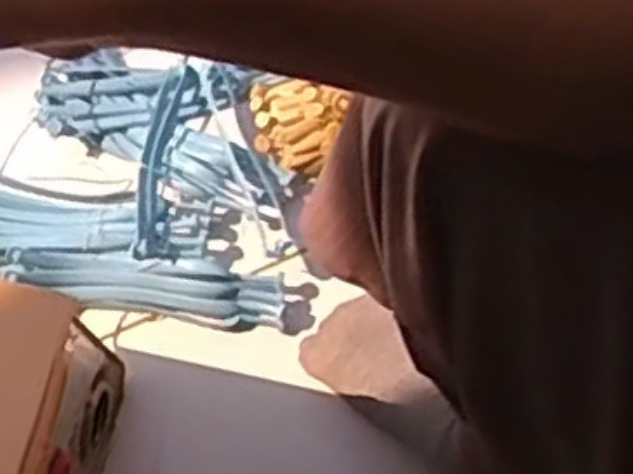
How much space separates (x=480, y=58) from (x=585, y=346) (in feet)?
0.480

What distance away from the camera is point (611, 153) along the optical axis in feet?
1.264

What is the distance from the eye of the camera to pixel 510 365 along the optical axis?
455mm

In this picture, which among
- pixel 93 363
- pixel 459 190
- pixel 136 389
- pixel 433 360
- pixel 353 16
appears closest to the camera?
pixel 353 16

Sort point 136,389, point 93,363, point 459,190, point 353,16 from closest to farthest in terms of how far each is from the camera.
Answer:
1. point 353,16
2. point 459,190
3. point 93,363
4. point 136,389

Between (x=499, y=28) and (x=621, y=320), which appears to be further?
(x=621, y=320)

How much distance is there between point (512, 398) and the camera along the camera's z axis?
46.3cm

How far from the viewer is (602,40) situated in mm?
361

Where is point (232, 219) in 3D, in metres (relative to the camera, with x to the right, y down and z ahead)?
(-0.062, -0.013, 0.781)

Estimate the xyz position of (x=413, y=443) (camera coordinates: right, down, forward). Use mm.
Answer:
(66, 142, 734)

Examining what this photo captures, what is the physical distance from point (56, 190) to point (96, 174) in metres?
0.033

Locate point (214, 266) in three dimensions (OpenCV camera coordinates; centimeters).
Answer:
(-7.2, 2.1, 75.6)

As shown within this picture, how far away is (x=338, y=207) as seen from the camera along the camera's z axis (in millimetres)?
580

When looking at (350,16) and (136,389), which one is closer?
(350,16)

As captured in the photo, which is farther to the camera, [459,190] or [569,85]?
[459,190]

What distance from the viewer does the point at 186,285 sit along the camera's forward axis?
0.751m

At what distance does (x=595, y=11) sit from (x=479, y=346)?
15.4 centimetres

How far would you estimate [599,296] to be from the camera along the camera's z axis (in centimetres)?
43.1

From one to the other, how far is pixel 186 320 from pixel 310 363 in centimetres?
9.4

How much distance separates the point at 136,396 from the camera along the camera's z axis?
0.747 metres

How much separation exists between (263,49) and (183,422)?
44.3 cm

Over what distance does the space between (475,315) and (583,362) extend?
0.048 meters

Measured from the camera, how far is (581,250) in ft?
1.388
